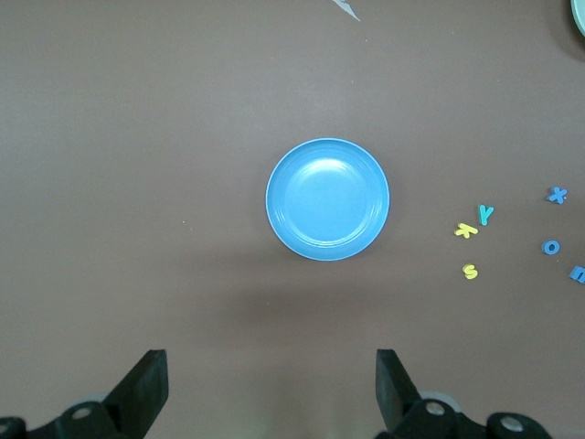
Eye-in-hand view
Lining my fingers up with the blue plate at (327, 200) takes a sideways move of sixty-three millimetres right.
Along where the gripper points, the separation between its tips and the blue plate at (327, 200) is four hundred twenty-eight millimetres.
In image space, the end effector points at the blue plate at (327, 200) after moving up.
